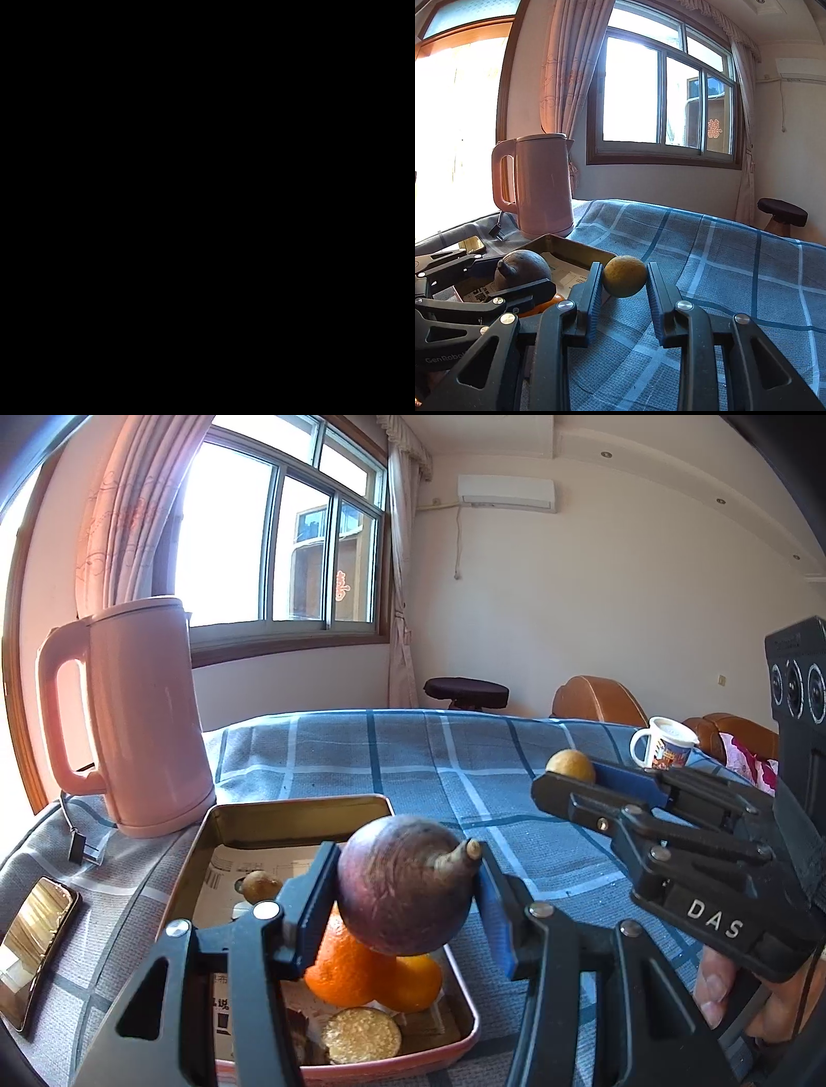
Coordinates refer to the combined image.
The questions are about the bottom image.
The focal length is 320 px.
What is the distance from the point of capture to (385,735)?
416mm

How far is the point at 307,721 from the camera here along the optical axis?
1.346 ft

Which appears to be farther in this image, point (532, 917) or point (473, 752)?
point (473, 752)

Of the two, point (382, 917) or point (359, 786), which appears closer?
point (382, 917)

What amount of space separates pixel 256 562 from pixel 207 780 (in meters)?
1.33

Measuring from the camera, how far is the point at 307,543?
53.72 inches

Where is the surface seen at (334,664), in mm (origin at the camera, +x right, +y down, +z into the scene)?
(-405, -612, 1755)

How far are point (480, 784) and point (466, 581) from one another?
242.8cm

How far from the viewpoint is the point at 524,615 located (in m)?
2.15

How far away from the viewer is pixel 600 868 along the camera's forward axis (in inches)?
9.34

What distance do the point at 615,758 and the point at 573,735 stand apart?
9.7 cm

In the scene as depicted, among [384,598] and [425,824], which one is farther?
[384,598]

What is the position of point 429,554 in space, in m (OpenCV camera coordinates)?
(0.209, -1.789, 2.203)

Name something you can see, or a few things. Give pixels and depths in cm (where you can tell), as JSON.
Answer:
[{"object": "dark purple round fruit", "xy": [403, 886], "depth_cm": 8.8}, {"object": "printed mug", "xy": [666, 752], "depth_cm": 38.1}, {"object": "small brown fruit", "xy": [260, 883], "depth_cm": 18.3}, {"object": "pink kettle", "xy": [140, 721], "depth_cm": 21.6}, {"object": "phone", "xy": [34, 937]}, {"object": "metal tin", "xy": [300, 816], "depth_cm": 24.9}]

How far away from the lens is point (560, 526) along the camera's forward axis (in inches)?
67.26

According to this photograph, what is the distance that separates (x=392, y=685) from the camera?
96.76 inches

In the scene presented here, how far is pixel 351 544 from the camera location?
69.59 inches

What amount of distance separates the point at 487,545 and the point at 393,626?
1046mm
